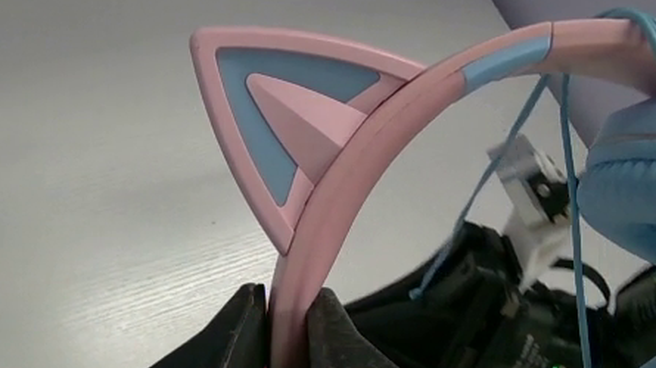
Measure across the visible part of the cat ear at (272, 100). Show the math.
Physical size ≈ 3.9 cm
Opposite edges: (192, 41), (340, 151)
Size in the image = √((340 - 192)² + (151 - 41)²) = 184 px
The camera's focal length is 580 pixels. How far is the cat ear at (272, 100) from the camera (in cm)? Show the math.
Depth = focal length · physical size / size in the image = 580 · 3.9 / 184 = 12.3 cm
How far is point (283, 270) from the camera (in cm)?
12.6
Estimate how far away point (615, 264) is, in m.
0.703
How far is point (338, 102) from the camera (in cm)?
12.5
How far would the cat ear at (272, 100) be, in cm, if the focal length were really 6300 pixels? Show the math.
Depth = focal length · physical size / size in the image = 6300 · 3.9 / 184 = 133.5 cm
